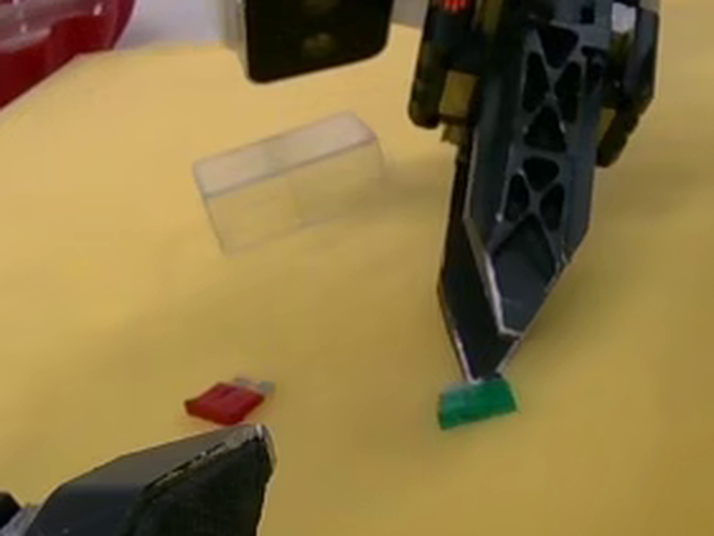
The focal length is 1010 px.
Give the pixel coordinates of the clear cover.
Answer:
[290, 181]

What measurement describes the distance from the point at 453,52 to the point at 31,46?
1.539 feet

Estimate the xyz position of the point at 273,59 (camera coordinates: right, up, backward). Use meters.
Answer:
(-0.020, 0.053, -0.272)

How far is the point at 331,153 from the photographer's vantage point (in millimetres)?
363

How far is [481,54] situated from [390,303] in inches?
2.97

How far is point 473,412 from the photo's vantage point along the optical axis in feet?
0.75

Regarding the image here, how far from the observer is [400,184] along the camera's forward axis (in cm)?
36.8

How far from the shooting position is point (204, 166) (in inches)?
14.91

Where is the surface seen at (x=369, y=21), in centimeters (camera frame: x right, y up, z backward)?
(0.4, 6.3, -26.9)

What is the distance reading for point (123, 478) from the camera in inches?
3.20

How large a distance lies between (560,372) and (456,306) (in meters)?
0.03

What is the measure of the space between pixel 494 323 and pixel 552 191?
0.114 feet

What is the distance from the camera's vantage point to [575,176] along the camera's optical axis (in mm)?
244

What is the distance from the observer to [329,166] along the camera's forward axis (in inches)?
14.38

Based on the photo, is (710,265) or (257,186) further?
(257,186)

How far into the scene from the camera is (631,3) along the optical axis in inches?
10.34
